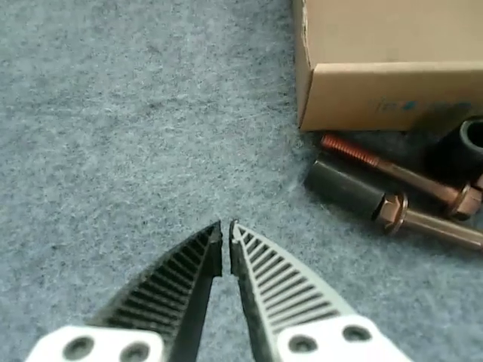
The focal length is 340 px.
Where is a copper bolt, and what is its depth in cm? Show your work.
Location: (395, 214)
Endpoints: (378, 210), (476, 229)
Apparent size = √((476 - 378)² + (229 - 210)²) = 100 px
Actual size ≈ 4.4 cm
Distance = focal length × actual size / apparent size = 340 × 4.4 / 100 = 15.0 cm
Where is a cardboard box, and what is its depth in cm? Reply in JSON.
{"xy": [383, 64], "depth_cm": 13.0}
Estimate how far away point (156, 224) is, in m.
0.170
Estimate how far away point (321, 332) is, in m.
0.076
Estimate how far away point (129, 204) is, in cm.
17.4
